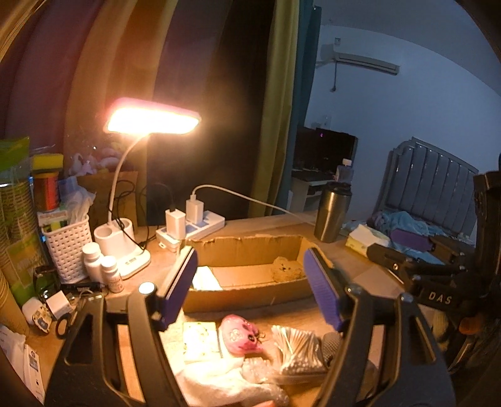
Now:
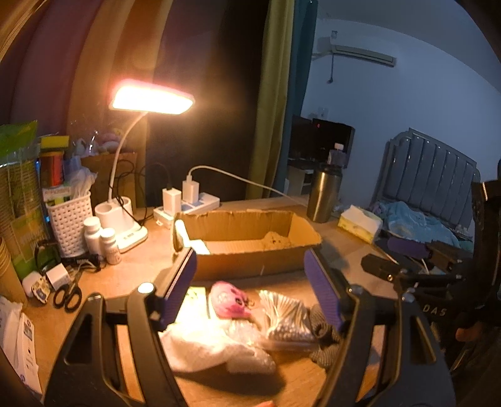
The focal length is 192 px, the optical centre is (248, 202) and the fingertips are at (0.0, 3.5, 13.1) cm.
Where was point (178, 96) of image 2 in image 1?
[180, 113]
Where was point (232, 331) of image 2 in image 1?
[246, 369]
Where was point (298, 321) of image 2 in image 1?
[310, 354]
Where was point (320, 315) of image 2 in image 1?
[332, 346]
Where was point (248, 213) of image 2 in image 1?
[257, 239]
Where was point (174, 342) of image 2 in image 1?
[188, 383]
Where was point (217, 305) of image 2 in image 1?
[229, 343]
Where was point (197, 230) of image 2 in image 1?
[204, 256]
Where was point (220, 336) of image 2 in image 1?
[236, 377]
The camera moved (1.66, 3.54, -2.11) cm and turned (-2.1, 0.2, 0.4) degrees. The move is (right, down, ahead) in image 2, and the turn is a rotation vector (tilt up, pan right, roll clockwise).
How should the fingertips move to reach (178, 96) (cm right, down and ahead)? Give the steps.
In image 1: (180, 113)
Lens distortion: too large to triangulate
Depth by eye ≈ 24.3 cm
Right of the camera ≈ -10.6 cm
Down from the camera ≈ -15.9 cm
From the fingertips = (right, down, depth) - fingertips = (-10.6, -15.9, 24.3) - (0.0, 3.5, 13.1) = (-10.6, -19.4, 11.2) cm
Between the fingers? no
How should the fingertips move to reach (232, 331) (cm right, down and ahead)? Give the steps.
In image 1: (246, 369)
Lens distortion: too large to triangulate
Depth by eye ≈ 18.1 cm
Right of the camera ≈ -1.9 cm
Down from the camera ≈ 14.6 cm
From the fingertips = (right, down, depth) - fingertips = (-1.9, 14.6, 18.1) - (0.0, 3.5, 13.1) = (-1.9, 11.1, 5.0) cm
Between the fingers? no
